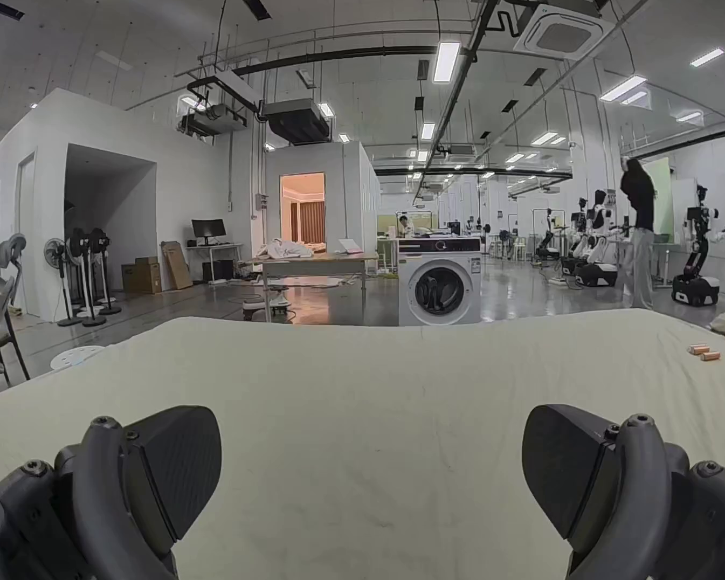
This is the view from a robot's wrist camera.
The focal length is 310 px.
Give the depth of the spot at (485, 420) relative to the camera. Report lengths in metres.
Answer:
0.483 m
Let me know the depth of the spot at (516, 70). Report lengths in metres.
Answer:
5.861 m
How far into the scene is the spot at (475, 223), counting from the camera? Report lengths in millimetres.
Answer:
7638 mm
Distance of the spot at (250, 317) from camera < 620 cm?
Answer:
yep
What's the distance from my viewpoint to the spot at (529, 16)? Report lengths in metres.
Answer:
2.118 m
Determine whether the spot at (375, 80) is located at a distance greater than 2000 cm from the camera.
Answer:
nope
